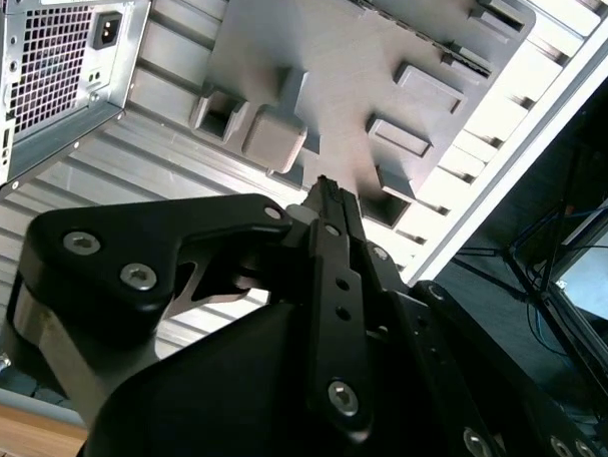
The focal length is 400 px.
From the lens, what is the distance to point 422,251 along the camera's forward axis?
422 millimetres

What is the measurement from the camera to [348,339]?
7.9 centimetres

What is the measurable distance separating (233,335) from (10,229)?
0.462 meters

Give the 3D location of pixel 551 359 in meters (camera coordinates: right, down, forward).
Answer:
(1.042, 0.551, 1.657)

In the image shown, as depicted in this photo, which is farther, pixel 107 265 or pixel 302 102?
pixel 302 102

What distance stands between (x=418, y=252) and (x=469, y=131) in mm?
134

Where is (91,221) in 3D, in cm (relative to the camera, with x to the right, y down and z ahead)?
(-4.4, -0.1, 8.1)

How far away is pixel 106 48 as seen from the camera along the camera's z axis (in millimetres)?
294

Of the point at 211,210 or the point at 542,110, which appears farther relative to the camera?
the point at 542,110

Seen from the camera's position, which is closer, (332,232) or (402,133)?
(332,232)

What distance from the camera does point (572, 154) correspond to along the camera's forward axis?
121.6cm

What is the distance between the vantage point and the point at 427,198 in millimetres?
389

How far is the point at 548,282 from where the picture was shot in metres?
1.068

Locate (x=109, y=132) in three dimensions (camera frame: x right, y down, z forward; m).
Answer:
(-0.180, -0.089, 0.364)

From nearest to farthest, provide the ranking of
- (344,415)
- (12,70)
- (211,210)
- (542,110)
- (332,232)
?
(344,415)
(211,210)
(332,232)
(12,70)
(542,110)

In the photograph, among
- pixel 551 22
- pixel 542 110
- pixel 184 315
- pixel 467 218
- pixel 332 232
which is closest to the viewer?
pixel 332 232

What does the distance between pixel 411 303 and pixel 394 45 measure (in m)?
0.270

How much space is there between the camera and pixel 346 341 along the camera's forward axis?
7.8 centimetres

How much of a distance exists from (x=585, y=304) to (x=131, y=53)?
1.568 m

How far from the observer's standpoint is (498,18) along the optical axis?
11.05 inches

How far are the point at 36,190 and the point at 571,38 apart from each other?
0.503 m

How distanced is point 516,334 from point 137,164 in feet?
5.413

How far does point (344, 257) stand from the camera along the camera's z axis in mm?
112
